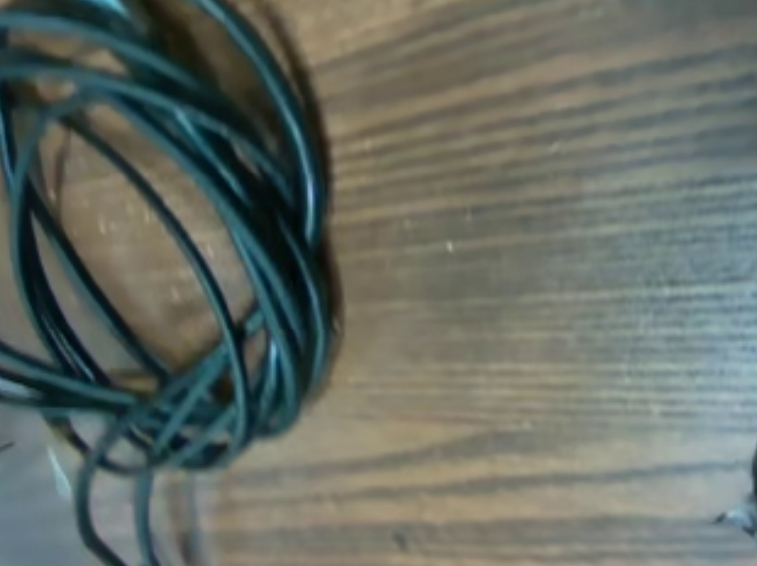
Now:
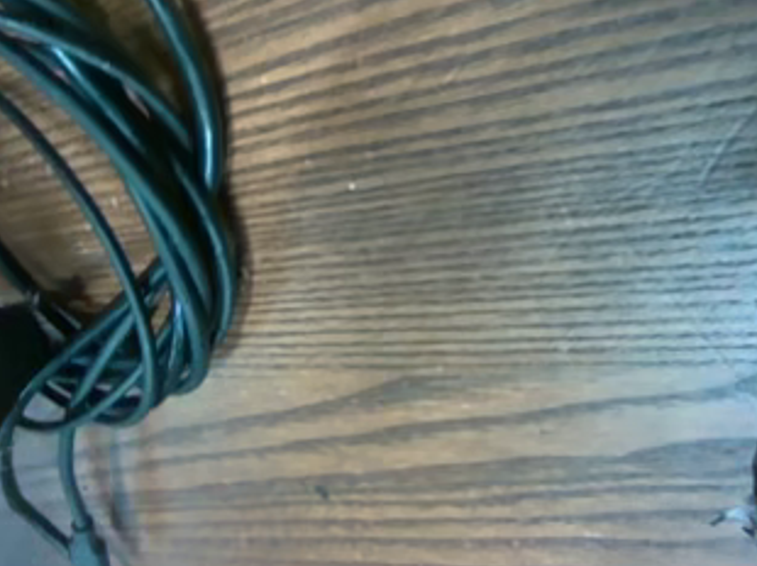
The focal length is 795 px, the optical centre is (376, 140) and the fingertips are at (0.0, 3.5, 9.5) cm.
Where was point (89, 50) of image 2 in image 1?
[199, 108]
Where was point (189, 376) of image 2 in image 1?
[278, 423]
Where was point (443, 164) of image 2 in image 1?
[542, 230]
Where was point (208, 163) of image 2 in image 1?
[309, 218]
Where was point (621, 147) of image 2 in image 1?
[722, 221]
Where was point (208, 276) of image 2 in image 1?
[304, 324]
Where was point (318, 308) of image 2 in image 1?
[408, 362]
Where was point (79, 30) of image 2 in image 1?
[190, 90]
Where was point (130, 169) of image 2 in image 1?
[235, 219]
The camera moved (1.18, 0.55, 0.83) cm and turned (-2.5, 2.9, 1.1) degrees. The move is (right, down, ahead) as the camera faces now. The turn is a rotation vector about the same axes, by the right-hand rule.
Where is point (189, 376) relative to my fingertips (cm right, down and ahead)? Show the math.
Match in image 1: (278, 423)
Lens distortion: small
With the camera's turn undone = (278, 423) rotated by (2.5, -2.9, -1.1) degrees = (244, 389)
Disparity in x = 244 - 189 = 55 px
Pixels from centre = 244 - 376 = -132 px
Depth = (focal length * move right - pixels from centre * move ahead) / disparity = (795 * 1.18 - (-132) * 0.83) / 55 = (938.1 - (-109.56)) / 55 = 1047.66 / 55 = 19.0 cm
Right of the camera = (x - centre x) * depth / focal length = (189 - 376) * 19.0 / 795 = -4.5 cm
Down from the camera = (y - centre y) * depth / focal length = (376 - 140) * 19.0 / 795 = 5.6 cm
From the fingertips = (right, down, depth) - fingertips = (-4.5, 5.6, 19.0) - (0.0, 3.5, 9.5) = (-4.5, 2.1, 9.5) cm
Between the fingers? no
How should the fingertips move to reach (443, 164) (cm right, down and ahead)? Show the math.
Match in image 1: (542, 230)
Lens distortion: small
With the camera's turn undone = (542, 230) rotated by (2.5, -2.9, -1.1) degrees = (501, 192)
Disparity in x = 501 - 443 = 58 px
Pixels from centre = 501 - 376 = 125 px
Depth = (focal length * move right - pixels from centre * move ahead) / disparity = (795 * 1.18 - 125 * 0.83) / 58 = (938.1 - 103.75) / 58 = 834.35 / 58 = 14.4 cm
Right of the camera = (x - centre x) * depth / focal length = (443 - 376) * 14.4 / 795 = 1.2 cm
Down from the camera = (y - centre y) * depth / focal length = (164 - 140) * 14.4 / 795 = 0.4 cm
From the fingertips = (right, down, depth) - fingertips = (1.2, 0.4, 14.4) - (0.0, 3.5, 9.5) = (1.2, -3.1, 4.9) cm
Between the fingers? no
